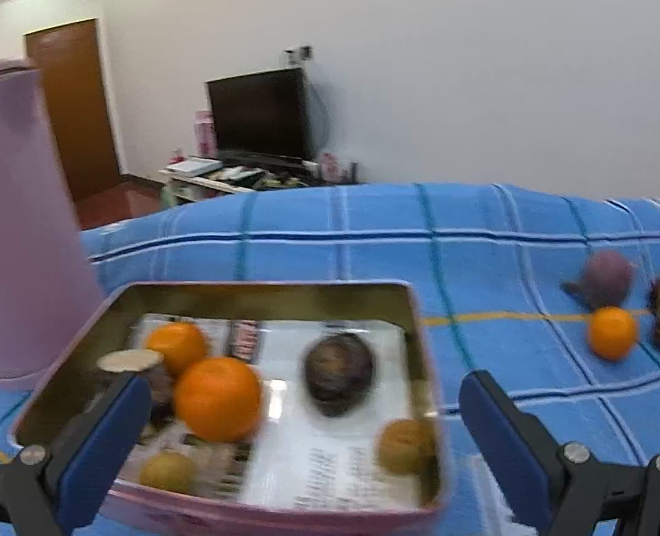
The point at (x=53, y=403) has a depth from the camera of 0.15 meters.
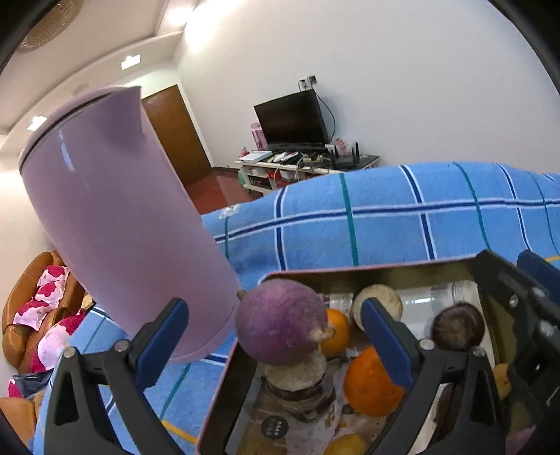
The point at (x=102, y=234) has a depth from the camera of 0.10 meters.
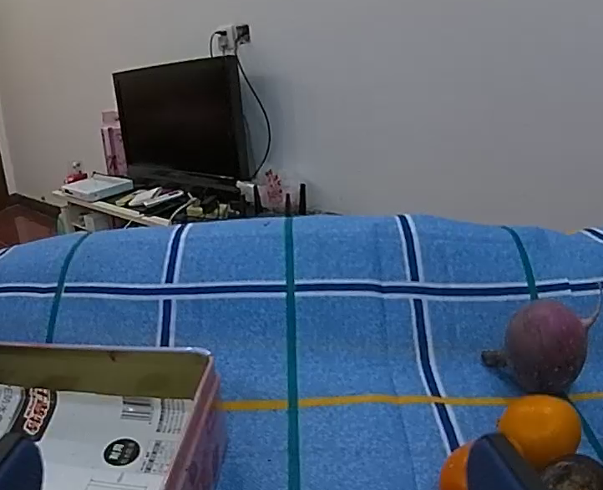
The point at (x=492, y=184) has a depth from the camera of 1.30 meters.
